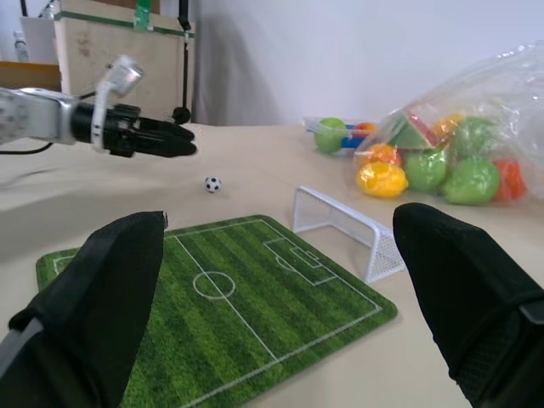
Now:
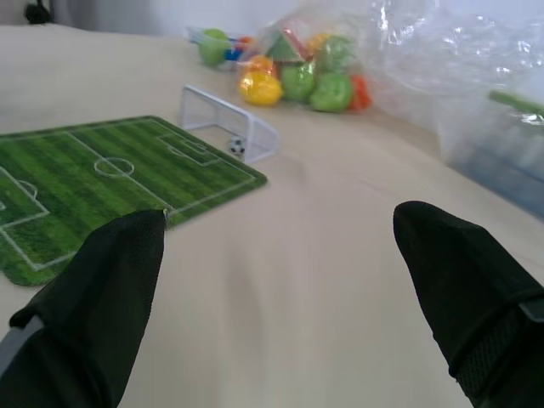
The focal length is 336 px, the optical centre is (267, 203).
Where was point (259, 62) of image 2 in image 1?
[380, 152]
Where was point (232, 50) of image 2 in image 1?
[349, 138]
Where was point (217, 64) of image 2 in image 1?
[333, 151]
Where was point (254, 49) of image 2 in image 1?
[375, 138]
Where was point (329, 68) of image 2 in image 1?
[466, 154]
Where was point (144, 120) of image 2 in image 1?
[253, 220]
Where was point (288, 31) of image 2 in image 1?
[415, 117]
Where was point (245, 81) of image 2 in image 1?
[364, 172]
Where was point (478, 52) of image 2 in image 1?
out of view
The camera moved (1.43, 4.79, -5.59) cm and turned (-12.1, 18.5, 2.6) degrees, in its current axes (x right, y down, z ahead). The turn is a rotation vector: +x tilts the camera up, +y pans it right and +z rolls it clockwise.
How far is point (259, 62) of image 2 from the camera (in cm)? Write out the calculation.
Match in image 1: (380, 152)
Lens distortion: small
Without the rotation = (380, 152) rotated by (12.1, -18.5, -2.6) degrees = (266, 77)
Disparity in y = 77 - 62 = 15 px
Pixels from centre = 77 - 203 = -126 px
Depth = (focal length × move down - pixels from centre × move ahead) / disparity = (336 × 4.79 - (-126) × (-5.59)) / 15 = (1609.44 - 704.34) / 15 = 905.1 / 15 = 60.3 cm
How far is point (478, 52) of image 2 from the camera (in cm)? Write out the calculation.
Match in image 1: out of view, so can't triangulate
Estimated depth ≈ 41.4 cm
